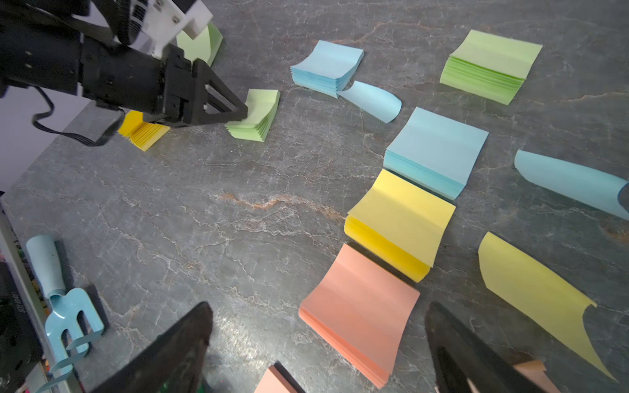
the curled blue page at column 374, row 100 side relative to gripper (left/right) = right
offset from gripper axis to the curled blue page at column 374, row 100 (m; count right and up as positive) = (0.07, 0.06)
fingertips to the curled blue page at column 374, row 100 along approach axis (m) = 0.24
